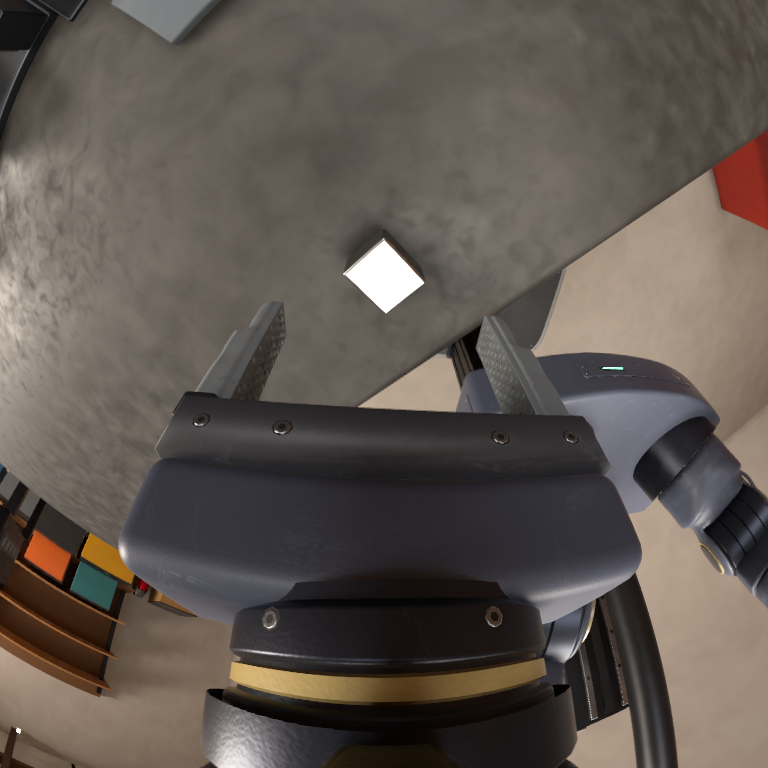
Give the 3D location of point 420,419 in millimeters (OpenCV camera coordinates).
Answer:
(9, 8, 77)

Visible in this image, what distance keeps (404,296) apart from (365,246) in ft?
0.175

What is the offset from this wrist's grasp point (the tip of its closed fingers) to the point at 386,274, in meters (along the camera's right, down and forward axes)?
(0.002, -0.057, 0.090)

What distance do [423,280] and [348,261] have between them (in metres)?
0.066

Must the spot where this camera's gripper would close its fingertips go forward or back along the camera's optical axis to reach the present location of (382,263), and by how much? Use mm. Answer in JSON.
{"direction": "forward", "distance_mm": 84}

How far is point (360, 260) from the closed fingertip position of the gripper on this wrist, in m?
0.107

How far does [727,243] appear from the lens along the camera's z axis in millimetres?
907

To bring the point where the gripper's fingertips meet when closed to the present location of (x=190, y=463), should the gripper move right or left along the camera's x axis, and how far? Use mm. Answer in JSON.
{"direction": "left", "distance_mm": 41}

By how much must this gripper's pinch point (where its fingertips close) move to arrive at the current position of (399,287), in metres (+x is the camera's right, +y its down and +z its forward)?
(0.013, -0.048, 0.097)

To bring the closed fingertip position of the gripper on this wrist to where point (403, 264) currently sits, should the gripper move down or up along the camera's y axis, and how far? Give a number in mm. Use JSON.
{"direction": "up", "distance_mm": 63}

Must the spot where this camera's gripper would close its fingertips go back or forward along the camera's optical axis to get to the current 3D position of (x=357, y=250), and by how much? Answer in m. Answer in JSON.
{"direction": "forward", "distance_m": 0.113}

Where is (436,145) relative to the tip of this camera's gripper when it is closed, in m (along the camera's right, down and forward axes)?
(0.042, -0.162, 0.055)

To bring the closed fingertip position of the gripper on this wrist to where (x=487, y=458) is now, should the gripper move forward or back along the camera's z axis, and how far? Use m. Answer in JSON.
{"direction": "back", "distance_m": 0.092}

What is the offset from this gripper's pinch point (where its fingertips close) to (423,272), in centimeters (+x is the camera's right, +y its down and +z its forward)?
(3.6, -7.2, 12.7)

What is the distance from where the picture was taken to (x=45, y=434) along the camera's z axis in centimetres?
44.9

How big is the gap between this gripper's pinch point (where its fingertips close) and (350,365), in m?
0.194

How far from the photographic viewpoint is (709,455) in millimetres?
292

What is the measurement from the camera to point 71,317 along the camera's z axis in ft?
0.964

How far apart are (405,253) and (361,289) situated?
0.048m

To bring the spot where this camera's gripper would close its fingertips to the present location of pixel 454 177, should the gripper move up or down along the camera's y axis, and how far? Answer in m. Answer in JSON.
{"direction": "up", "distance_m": 0.141}
